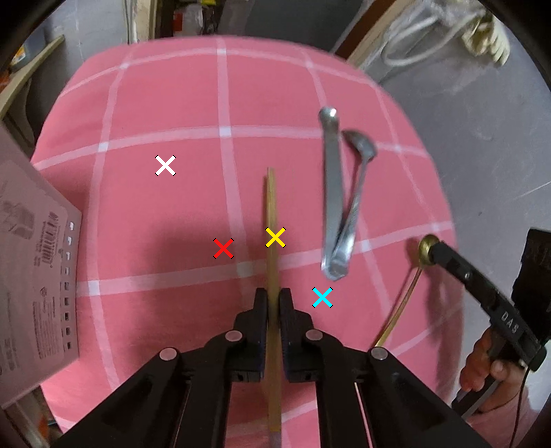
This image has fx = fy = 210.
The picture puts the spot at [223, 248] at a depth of 13.6 centimetres.
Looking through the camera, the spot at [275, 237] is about 13.7 centimetres away.
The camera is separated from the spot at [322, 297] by 14.7 centimetres.
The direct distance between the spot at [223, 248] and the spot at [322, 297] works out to 7.7 centimetres.
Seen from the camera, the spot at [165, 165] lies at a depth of 13.4 centimetres.
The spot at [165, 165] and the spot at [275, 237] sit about 9.6 centimetres from each other.
